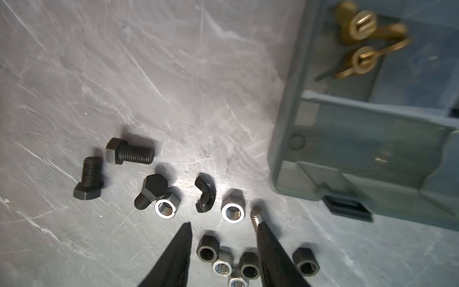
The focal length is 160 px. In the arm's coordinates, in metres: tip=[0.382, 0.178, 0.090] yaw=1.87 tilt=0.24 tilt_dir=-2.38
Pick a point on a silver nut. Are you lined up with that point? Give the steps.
Silver nut: at (222, 267)
Spot straight below the gripper: (234, 172)
Gap right in the picture: about -0.012 m
Gap up in the picture: about -0.114 m
Picture right, in the arm's axes = (cos(yaw), sin(yaw)) = (cos(1.87), sin(1.87)) = (-0.295, 0.956)
Picture up, in the arm's axes = (-sin(yaw), cos(yaw)) = (-0.956, -0.295)
Move = gap right * picture right + gap up * picture up = -0.012 * (-0.295, 0.956) + (-0.114) * (-0.956, -0.295) = (0.113, 0.022) m
Target = tip + move = (0.382, 0.178) + (0.113, 0.022) = (0.495, 0.200) m
Distance to move = sqrt(0.113^2 + 0.022^2) = 0.115 m
Lined up (within 0.02 m)? 0.115 >= 0.02, so no
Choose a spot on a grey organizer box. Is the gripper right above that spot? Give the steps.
Grey organizer box: at (364, 148)
Spot straight below the gripper: (234, 172)
Gap right in the picture: about 0.119 m
Gap up in the picture: about 0.030 m
Picture right, in the arm's axes = (cos(yaw), sin(yaw)) = (cos(1.87), sin(1.87)) = (-0.295, 0.956)
Picture up, in the arm's axes = (-sin(yaw), cos(yaw)) = (-0.956, -0.295)
Move = gap right * picture right + gap up * picture up = 0.119 * (-0.295, 0.956) + 0.030 * (-0.956, -0.295) = (-0.064, 0.105) m
Target = tip + move = (0.382, 0.178) + (-0.064, 0.105) = (0.318, 0.283) m
Distance to move = sqrt((-0.064)^2 + 0.105^2) = 0.123 m
Lined up (within 0.02 m)? 0.123 >= 0.02, so no
